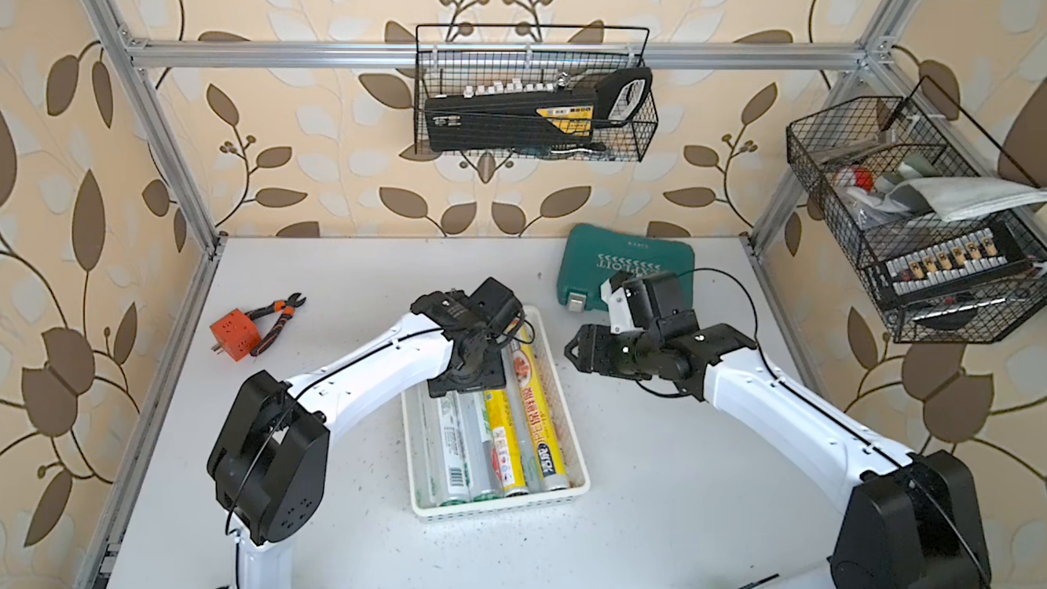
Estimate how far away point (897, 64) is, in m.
0.893
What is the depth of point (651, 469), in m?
0.914
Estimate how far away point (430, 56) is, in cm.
91.4
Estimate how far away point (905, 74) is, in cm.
87.9
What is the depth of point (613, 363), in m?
0.771
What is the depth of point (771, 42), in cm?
92.5
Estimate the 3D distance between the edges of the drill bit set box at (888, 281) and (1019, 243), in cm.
12.5
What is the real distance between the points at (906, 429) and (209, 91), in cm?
125.3
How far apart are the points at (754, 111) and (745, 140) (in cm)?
6.1
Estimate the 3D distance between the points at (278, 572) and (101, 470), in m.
0.482
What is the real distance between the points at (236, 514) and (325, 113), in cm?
72.4
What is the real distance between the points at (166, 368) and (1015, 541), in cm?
129.5
